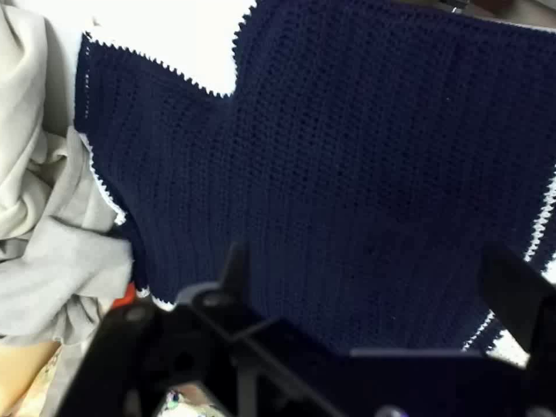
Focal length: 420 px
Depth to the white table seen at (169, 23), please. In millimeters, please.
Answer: 425 mm.
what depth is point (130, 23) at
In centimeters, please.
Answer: 43.7 cm.
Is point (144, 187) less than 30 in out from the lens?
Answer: Yes.
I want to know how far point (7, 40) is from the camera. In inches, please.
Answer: 17.3 in.
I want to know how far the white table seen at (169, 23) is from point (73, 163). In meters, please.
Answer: 0.197 m.
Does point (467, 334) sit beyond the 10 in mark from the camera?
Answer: Yes.
